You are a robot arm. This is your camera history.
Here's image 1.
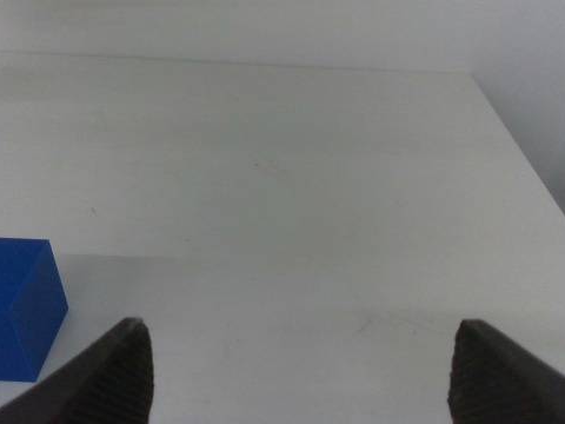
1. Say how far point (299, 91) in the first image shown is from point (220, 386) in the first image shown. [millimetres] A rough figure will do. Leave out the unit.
373
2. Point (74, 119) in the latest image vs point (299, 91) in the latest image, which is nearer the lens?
point (74, 119) in the latest image
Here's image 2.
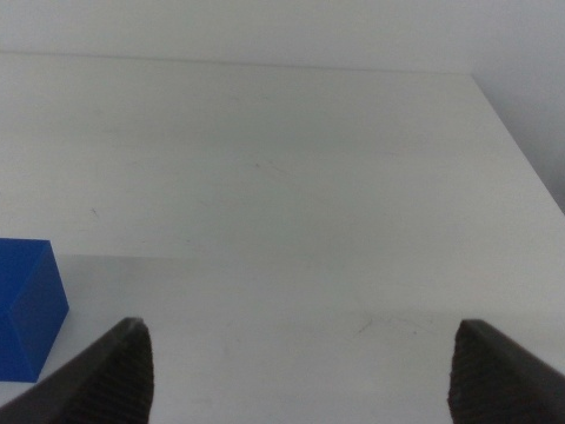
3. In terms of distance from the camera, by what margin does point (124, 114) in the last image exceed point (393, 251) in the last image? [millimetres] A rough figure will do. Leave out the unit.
143
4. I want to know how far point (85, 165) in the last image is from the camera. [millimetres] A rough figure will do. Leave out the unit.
429
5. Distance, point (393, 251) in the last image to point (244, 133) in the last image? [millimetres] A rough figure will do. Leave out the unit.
194
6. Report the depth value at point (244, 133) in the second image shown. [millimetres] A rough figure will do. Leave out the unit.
487
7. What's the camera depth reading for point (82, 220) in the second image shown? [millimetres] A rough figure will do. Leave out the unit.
372
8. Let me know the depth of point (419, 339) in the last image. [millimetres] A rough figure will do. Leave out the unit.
300
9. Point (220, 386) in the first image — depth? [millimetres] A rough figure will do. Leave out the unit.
269
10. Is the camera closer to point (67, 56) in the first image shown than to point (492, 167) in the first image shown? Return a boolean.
False
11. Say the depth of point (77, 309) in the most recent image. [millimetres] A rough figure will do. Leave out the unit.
307
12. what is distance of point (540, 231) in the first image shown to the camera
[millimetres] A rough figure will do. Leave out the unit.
386
